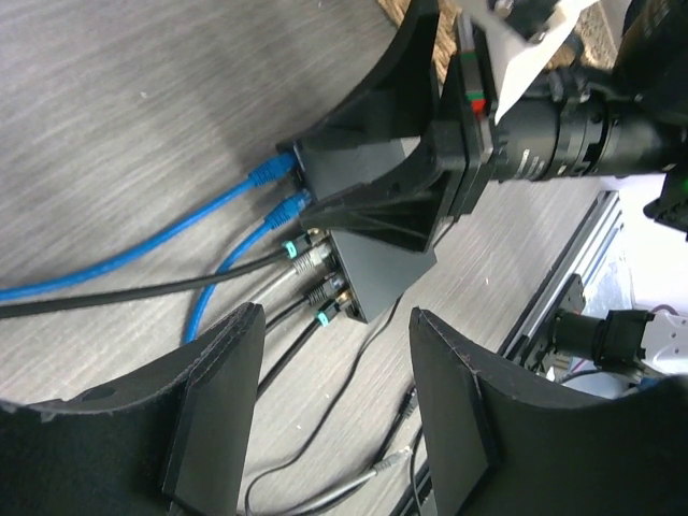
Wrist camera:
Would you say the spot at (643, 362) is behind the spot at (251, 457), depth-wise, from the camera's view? Yep
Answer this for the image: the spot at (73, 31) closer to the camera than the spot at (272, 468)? Yep
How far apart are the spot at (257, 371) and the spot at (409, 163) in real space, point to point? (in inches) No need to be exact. 5 in
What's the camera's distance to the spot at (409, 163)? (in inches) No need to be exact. 8 in
